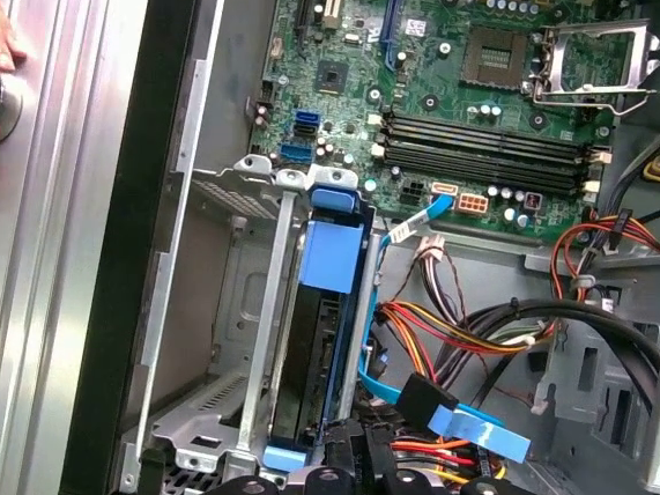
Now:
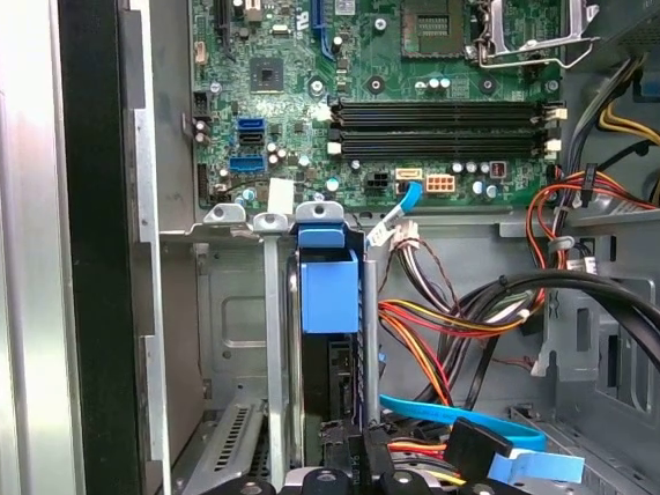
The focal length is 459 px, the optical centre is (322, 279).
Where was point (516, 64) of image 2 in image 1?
[569, 104]
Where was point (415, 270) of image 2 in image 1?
[432, 279]
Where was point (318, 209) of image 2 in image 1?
[335, 175]
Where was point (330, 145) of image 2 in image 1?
[374, 147]
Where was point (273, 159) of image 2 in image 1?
[320, 151]
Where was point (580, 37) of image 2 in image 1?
[637, 88]
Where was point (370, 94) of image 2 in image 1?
[423, 110]
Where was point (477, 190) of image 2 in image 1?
[509, 217]
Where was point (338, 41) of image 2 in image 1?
[402, 56]
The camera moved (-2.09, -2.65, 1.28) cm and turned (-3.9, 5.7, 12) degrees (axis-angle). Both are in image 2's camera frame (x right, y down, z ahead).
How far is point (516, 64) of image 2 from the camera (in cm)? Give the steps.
In image 1: (569, 104)
Lens distortion: small
With the camera's turn undone = (569, 104) rotated by (3.9, -5.7, -12) degrees = (476, 33)
Parallax in x = 476 - 516 = -40 px
Pixels from centre = 476 - 322 = 154 px
Depth = (focal length × move right - pixels from centre × move ahead) / parallax = (459 × (-2.09) - 154 × 1.28) / (-40) = (-959.31 - 197.12) / (-40) = -1156.43 / (-40) = 28.9 cm
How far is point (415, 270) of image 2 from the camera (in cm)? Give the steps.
In image 1: (432, 279)
Lens distortion: small
With the camera's turn undone = (432, 279) rotated by (3.9, -5.7, -12) degrees = (380, 230)
Parallax in y = 230 - 270 = -40 px
Pixels from centre = 230 - 279 = -49 px
Depth = (focal length × move down - pixels from centre × move ahead) / parallax = (459 × (-2.65) - (-49) × 1.28) / (-40) = (-1216.35 - (-62.72)) / (-40) = -1153.63 / (-40) = 28.8 cm
